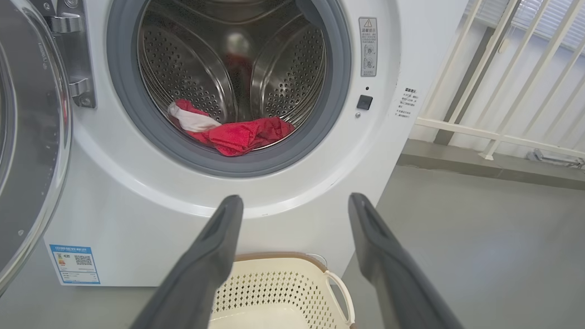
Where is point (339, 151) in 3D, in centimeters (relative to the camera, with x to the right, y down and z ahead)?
(8.5, -2.2, 48.9)

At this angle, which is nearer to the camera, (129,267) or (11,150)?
(11,150)

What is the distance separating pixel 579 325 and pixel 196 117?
1219mm

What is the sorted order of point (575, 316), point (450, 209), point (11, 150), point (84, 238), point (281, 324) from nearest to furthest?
point (11, 150)
point (84, 238)
point (281, 324)
point (575, 316)
point (450, 209)

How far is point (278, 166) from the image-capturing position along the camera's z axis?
482mm

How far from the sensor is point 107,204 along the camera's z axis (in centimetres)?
44.2

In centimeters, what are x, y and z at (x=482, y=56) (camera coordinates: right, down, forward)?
(102.0, -58.1, 144.7)

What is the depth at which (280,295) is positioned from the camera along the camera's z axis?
599 millimetres

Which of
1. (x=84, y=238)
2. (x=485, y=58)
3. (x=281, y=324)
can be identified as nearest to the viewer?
(x=84, y=238)

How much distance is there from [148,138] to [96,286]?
1.262ft

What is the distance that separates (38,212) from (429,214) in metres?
1.208

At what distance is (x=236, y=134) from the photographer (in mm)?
506

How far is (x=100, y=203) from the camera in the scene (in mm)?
439

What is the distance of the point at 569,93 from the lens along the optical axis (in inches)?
61.70

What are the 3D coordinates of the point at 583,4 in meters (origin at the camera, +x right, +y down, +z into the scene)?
(1.469, -0.814, 1.297)

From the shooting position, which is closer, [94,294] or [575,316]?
[94,294]

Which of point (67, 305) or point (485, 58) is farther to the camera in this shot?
point (485, 58)

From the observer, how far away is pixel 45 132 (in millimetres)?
233

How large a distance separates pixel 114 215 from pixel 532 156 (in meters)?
2.393

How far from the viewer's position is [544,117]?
1.643 metres

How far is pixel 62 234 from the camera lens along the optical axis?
45.7cm

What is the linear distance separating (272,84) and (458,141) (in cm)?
156.4

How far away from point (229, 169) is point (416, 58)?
346 millimetres
